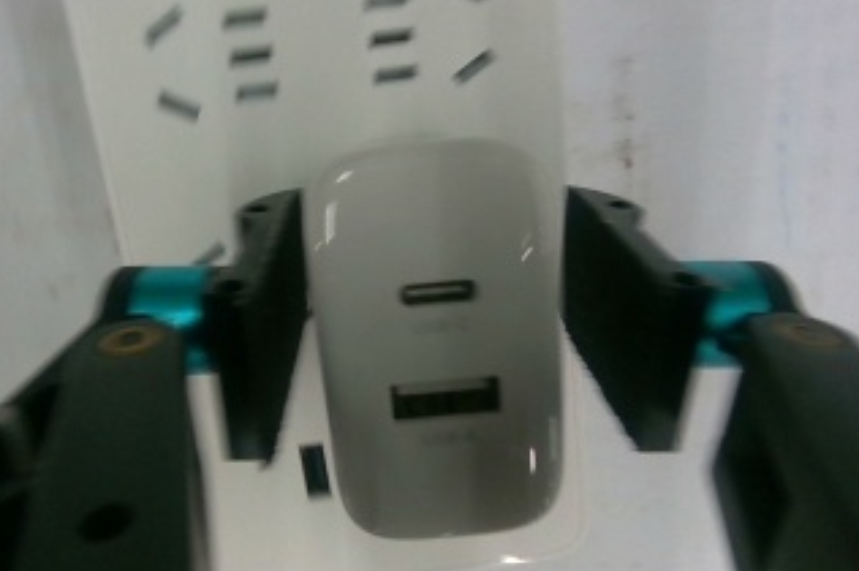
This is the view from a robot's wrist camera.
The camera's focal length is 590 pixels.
Operator: 0.01 m of clearance, enough for the small white charger block? True or false?
Robot: false
Operator: The small white charger block — real length?
Robot: That's around 0.060 m.
Operator: Tell me how far into the scene the small white charger block sits, measured from the camera.
Robot: About 0.085 m from the camera.
